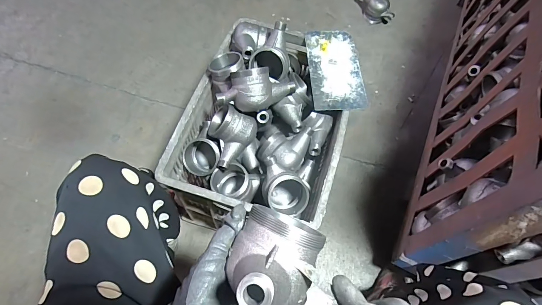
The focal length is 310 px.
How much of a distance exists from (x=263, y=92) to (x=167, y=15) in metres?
1.030

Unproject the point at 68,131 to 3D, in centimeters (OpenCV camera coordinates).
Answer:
(-74.5, -7.7, 114.7)

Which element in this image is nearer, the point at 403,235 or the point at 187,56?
the point at 403,235

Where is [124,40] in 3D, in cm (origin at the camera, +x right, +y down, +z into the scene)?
(-63.1, -48.4, 134.7)

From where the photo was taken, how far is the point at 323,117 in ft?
2.481

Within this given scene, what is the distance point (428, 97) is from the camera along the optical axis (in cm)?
115.5

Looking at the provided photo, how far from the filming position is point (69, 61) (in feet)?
4.531

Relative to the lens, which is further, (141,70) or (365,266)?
(141,70)

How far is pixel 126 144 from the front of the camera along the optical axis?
107.8 centimetres

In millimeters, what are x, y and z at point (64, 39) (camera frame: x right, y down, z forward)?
(-986, -537, 1486)

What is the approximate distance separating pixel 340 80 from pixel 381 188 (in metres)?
0.380

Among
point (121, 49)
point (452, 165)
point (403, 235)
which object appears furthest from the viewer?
point (121, 49)

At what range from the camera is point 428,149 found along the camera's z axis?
86.3 centimetres

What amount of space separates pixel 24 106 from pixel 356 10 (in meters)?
1.473

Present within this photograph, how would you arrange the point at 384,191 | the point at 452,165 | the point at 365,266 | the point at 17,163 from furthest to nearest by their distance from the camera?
the point at 17,163 > the point at 384,191 > the point at 365,266 > the point at 452,165

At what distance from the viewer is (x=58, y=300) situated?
1.109 ft

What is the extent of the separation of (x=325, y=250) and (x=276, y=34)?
580 mm

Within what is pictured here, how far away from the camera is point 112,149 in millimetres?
1079

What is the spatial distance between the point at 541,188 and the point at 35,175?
1320 millimetres

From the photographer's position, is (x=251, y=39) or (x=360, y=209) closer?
(x=251, y=39)

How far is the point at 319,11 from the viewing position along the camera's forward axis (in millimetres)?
1381

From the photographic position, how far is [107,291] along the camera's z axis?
344mm

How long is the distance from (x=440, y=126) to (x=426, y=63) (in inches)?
20.93
